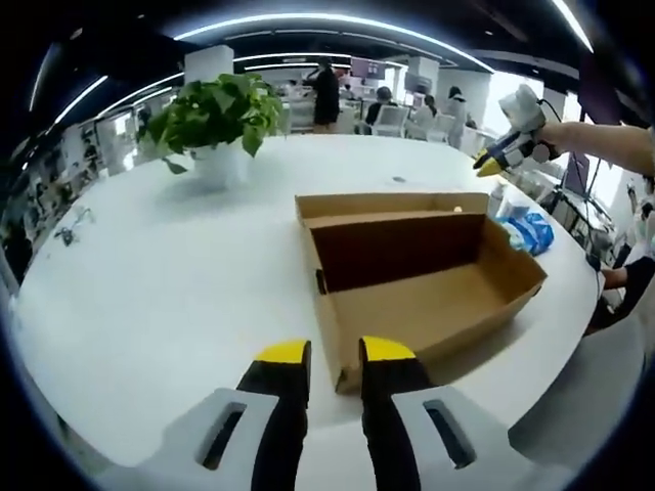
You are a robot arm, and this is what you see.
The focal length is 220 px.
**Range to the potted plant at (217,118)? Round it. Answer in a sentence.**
The camera is separated from the potted plant at (217,118) by 34 centimetres.

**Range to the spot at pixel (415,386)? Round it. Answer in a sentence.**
The camera is separated from the spot at pixel (415,386) by 6 centimetres.

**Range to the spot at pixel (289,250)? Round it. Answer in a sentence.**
The camera is separated from the spot at pixel (289,250) by 33 centimetres.

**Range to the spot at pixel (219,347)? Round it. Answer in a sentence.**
The camera is separated from the spot at pixel (219,347) by 20 centimetres.

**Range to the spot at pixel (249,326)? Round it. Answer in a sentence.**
The camera is separated from the spot at pixel (249,326) by 23 centimetres.

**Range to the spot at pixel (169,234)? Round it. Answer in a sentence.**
The camera is separated from the spot at pixel (169,234) by 35 centimetres.

